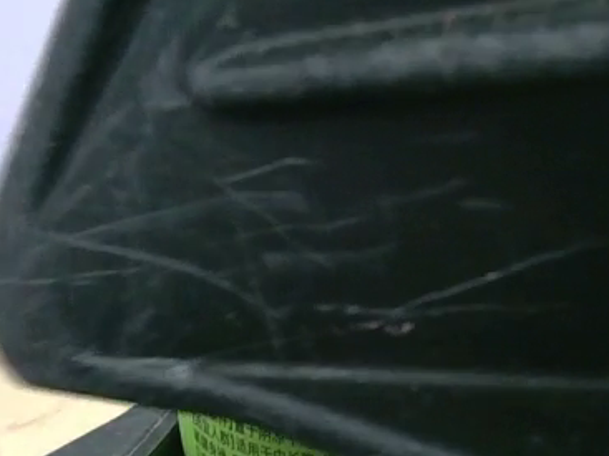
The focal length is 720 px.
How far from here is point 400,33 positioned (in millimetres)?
42

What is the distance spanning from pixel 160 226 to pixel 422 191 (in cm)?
2.0

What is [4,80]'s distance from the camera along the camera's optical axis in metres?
0.624

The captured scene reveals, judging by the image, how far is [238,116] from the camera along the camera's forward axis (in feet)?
0.159

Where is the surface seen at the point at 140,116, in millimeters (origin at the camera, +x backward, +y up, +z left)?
(-52, 8, 11)

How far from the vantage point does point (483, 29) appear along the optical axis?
0.040 m

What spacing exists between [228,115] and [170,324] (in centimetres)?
1.6

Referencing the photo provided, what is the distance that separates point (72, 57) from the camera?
54 mm

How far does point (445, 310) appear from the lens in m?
0.044

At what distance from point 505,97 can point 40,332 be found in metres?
0.039

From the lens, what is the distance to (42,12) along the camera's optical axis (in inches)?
23.94

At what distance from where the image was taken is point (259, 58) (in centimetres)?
4.7

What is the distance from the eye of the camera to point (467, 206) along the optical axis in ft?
0.141

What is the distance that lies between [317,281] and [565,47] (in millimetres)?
21

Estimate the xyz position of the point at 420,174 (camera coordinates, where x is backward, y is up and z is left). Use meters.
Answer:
(-0.044, 0.003, -0.007)

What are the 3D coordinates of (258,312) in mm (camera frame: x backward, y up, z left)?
(-51, -6, 3)

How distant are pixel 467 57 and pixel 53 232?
0.035m
